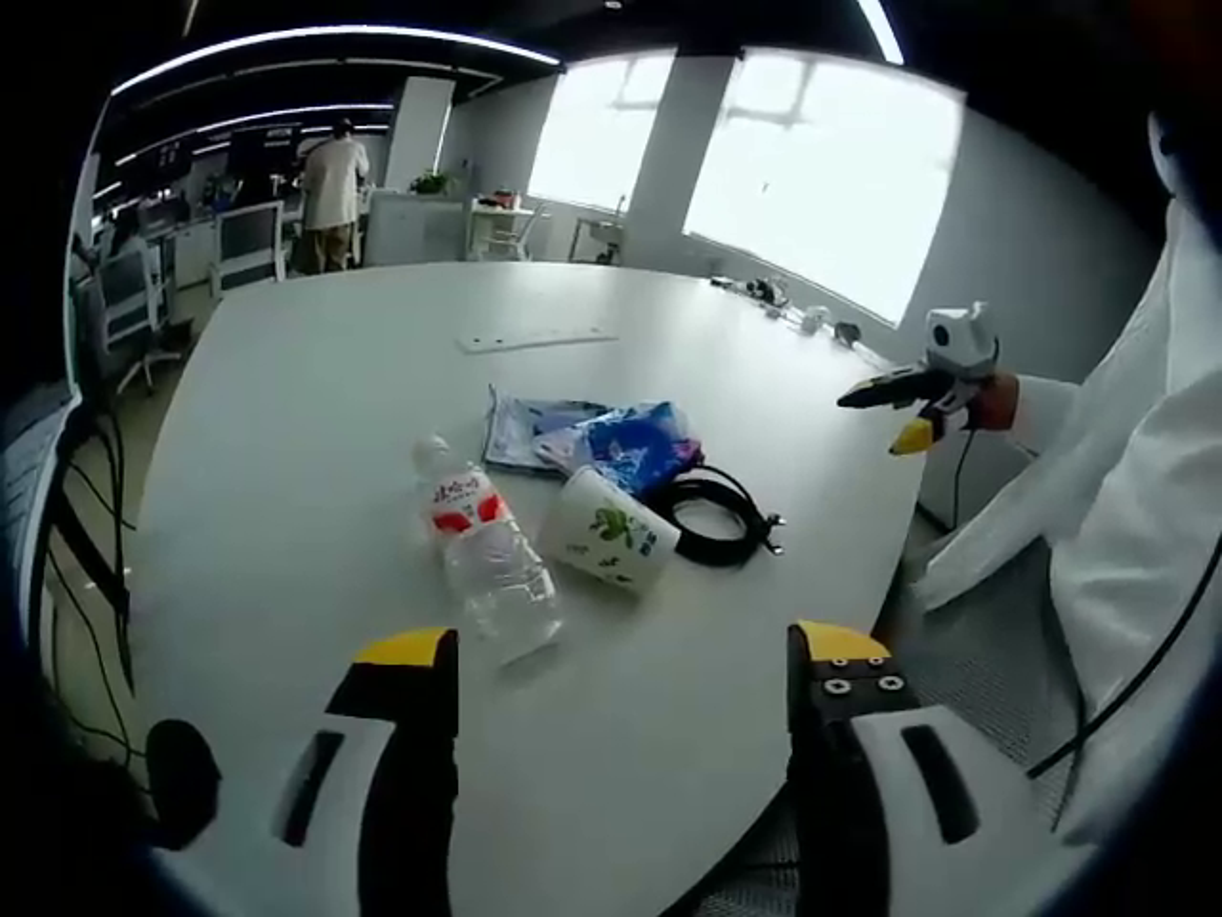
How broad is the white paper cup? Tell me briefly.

Width-wise, the white paper cup comes in at 5.7 centimetres.

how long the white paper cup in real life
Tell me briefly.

The actual length of the white paper cup is close to 8.0 centimetres.

